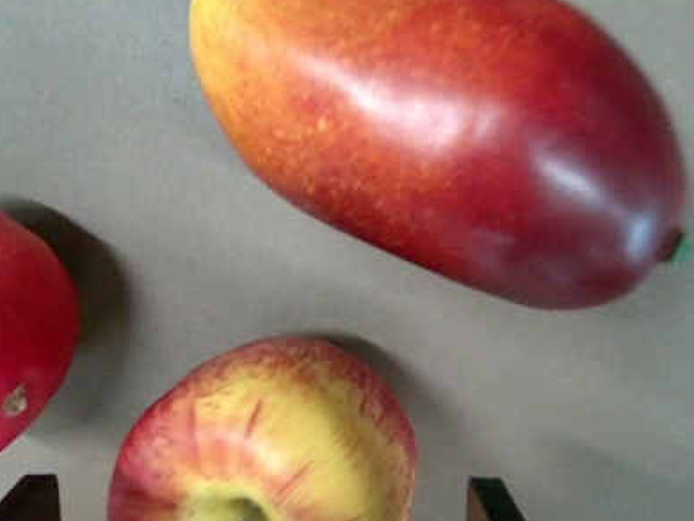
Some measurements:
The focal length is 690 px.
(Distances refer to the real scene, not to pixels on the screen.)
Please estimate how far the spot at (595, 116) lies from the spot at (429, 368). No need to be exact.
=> 9 cm
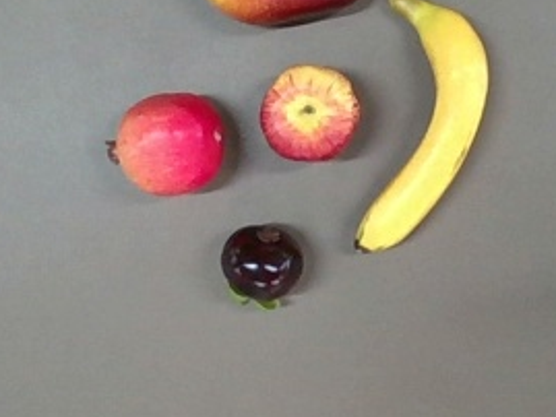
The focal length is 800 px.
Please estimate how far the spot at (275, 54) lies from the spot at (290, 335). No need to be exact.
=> 22 cm
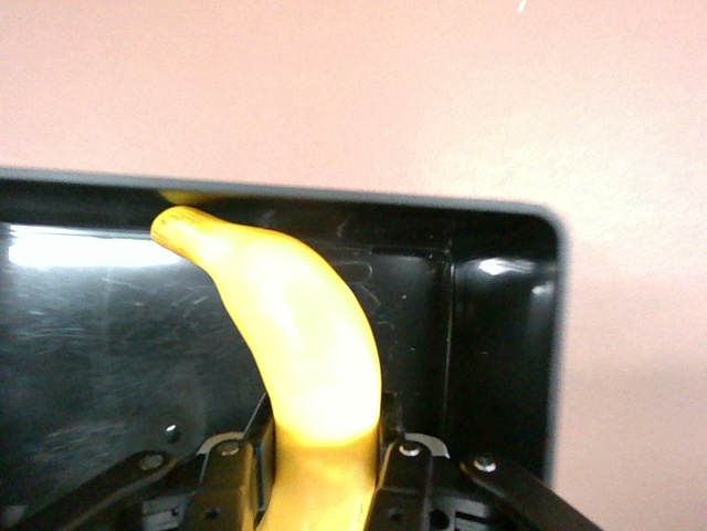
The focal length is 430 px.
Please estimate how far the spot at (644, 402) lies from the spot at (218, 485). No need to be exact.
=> 25 cm
